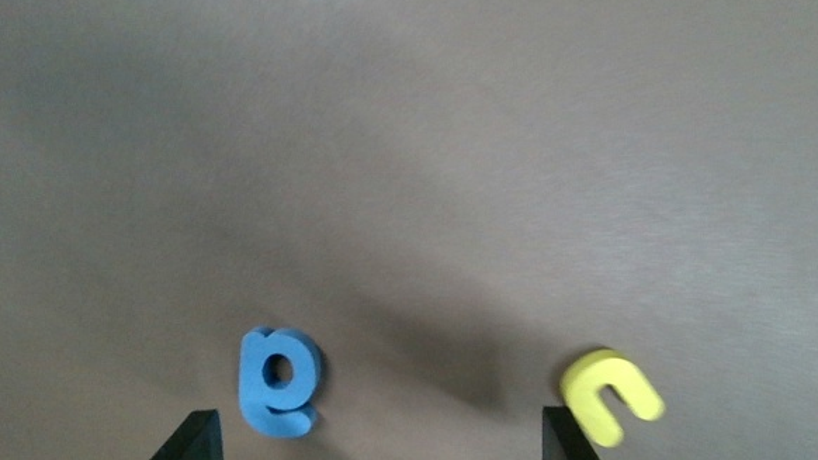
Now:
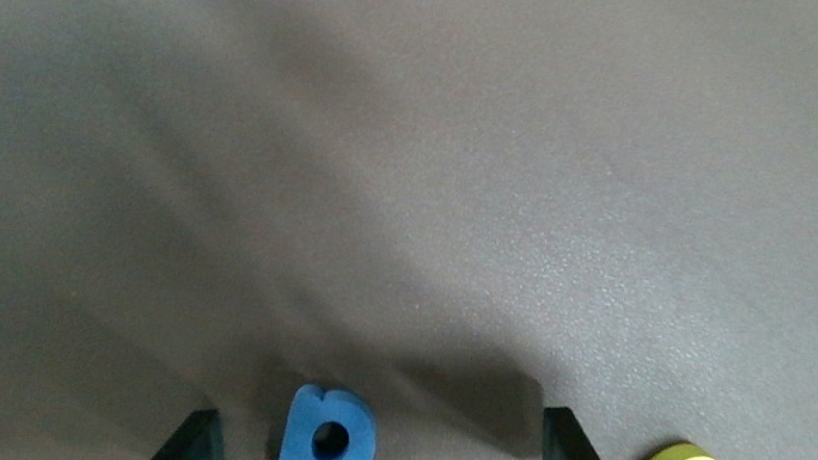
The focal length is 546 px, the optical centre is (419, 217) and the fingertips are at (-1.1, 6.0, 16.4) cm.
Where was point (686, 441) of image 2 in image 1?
[602, 346]
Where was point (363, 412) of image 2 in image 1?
[303, 344]
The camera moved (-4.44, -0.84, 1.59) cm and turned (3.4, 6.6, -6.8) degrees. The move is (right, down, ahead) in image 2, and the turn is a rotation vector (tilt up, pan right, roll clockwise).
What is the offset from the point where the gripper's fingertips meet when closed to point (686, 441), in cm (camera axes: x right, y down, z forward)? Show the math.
Match in image 1: (602, 346)
Lens distortion: small
Corrected for the turn = (602, 346) rotated by (-3.4, -6.6, 6.8) degrees = (519, 393)
Disparity in x = 519 - 686 = -167 px
Pixels from centre = 519 - 419 = 100 px
Depth = (focal length · move right - pixels from centre · move ahead) / disparity = (546 · (-4.44) - 100 · 1.59) / (-167) = (-2424.24 - 159) / (-167) = -2583.24 / (-167) = 15.5 cm
Right of the camera = (x - centre x) · depth / focal length = (686 - 419) · 15.5 / 546 = 7.6 cm
Down from the camera = (y - centre y) · depth / focal length = (441 - 217) · 15.5 / 546 = 6.4 cm
From the fingertips = (right, down, depth) - fingertips = (7.6, 6.4, 15.5) - (-1.1, 6.0, 16.4) = (8.7, 0.4, -0.9) cm
Between the fingers? no
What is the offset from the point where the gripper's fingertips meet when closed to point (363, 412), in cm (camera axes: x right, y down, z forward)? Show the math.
Match in image 1: (303, 344)
Lens distortion: small
Corrected for the turn = (303, 344) rotated by (-3.4, -6.6, 6.8) degrees = (216, 364)
Disparity in x = 216 - 363 = -147 px
Pixels from centre = 216 - 419 = -203 px
Depth = (focal length · move right - pixels from centre · move ahead) / disparity = (546 · (-4.44) - (-203) · 1.59) / (-147) = (-2424.24 - (-322.77)) / (-147) = -2101.47 / (-147) = 14.3 cm
Right of the camera = (x - centre x) · depth / focal length = (363 - 419) · 14.3 / 546 = -1.5 cm
Down from the camera = (y - centre y) · depth / focal length = (412 - 217) · 14.3 / 546 = 5.1 cm
From the fingertips = (right, down, depth) - fingertips = (-1.5, 5.1, 14.3) - (-1.1, 6.0, 16.4) = (-0.4, -0.9, -2.1) cm
Between the fingers? maybe
